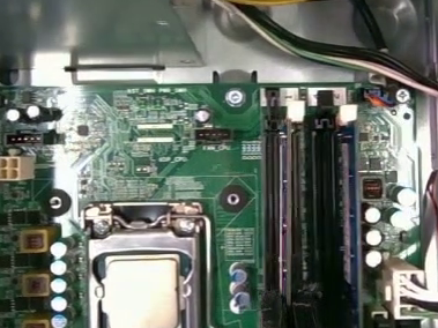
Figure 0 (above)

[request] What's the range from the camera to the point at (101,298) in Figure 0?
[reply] The depth is 7.8 in.
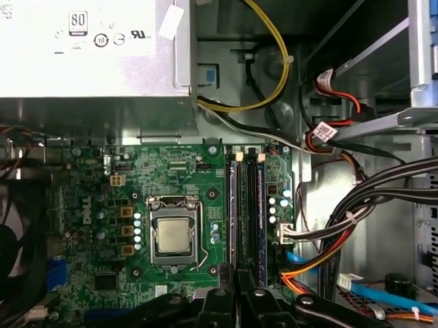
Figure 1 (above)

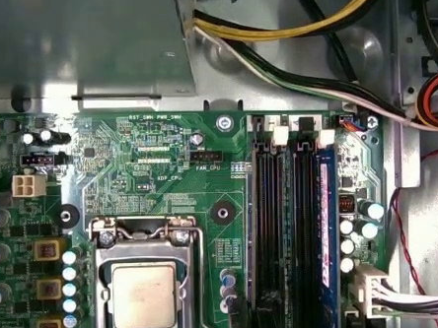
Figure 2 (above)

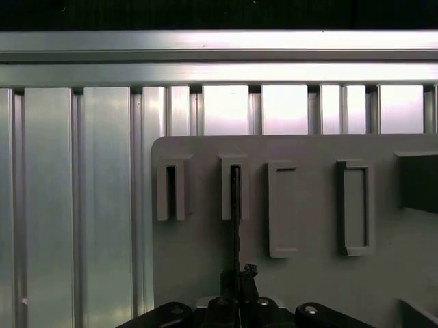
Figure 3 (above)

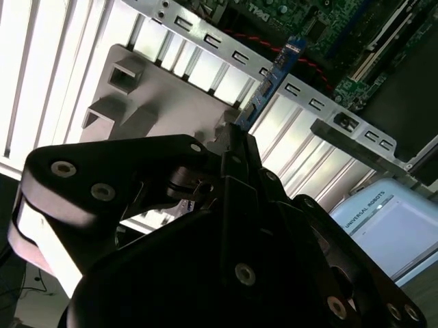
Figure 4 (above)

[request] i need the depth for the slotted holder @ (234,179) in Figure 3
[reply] Depth: 6.1 in.
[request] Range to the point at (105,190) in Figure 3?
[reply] Somewhere near 7.1 in.
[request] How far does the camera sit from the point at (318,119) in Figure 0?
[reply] The camera is 7.3 in from the point at (318,119) in Figure 0.
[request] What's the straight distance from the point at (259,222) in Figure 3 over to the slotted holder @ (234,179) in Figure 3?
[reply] approx 1.5 in
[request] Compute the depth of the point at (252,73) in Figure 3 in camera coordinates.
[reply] Looks like 7.1 in.
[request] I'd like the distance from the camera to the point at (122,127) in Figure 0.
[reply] Its depth is about 7.9 in.
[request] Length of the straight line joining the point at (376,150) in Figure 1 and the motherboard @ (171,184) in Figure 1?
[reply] About 7.1 in.
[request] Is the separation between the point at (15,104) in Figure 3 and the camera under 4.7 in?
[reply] no
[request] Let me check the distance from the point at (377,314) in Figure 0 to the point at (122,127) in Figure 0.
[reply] Somewhere around 5.2 in.
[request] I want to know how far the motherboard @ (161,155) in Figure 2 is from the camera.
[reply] Roughly 7.5 in.
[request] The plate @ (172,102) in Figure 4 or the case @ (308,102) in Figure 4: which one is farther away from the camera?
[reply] The plate, I'd say.
